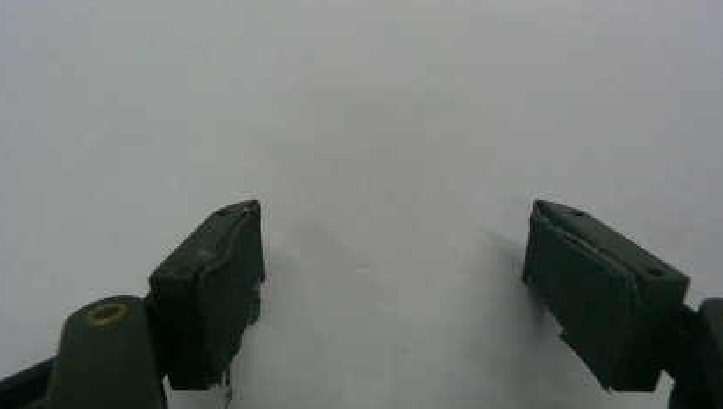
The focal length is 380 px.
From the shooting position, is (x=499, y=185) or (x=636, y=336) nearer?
(x=636, y=336)

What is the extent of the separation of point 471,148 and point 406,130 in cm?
2.8

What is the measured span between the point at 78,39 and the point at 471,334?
0.209 meters

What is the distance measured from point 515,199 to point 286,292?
92 mm

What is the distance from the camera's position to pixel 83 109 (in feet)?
0.514

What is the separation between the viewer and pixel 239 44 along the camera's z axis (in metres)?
0.171

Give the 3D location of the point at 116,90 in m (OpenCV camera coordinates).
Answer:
(-0.104, -0.049, 0.161)

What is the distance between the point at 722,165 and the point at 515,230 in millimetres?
97

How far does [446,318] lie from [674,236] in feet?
0.310

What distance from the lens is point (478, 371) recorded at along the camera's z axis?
12.3 cm

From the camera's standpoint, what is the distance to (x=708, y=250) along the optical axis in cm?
14.1

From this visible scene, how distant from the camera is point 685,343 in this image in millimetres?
66

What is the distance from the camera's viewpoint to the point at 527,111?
0.536 feet

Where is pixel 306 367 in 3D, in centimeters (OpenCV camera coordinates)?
(-1.8, 5.3, 12.3)

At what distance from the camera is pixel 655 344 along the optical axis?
2.75 inches

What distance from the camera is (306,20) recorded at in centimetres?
17.8

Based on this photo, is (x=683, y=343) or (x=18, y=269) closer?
(x=683, y=343)

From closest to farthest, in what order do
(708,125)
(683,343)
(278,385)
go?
(683,343)
(278,385)
(708,125)

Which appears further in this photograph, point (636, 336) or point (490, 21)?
point (490, 21)

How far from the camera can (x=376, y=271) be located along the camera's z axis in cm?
13.5

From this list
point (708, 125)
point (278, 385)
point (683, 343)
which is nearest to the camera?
point (683, 343)

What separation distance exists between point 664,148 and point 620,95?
0.030m

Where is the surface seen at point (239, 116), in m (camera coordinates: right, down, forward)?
(-0.050, -0.036, 0.156)
